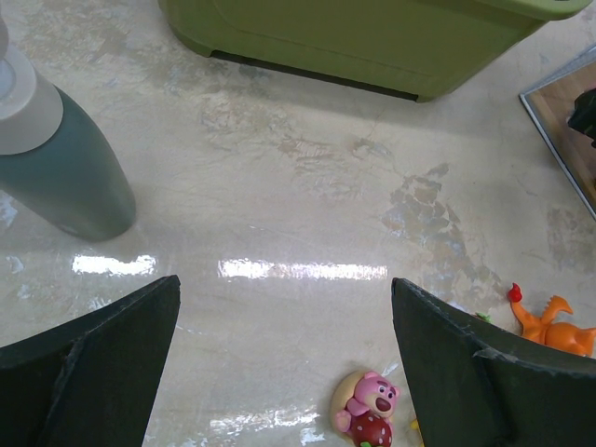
- from the fingertips, is the orange creature @ (565, 337) under 80cm away
Reply YES or NO.
- YES
- from the fingertips, is the pink bear toy @ (375, 396) under 40cm away
Reply YES or NO.
- YES
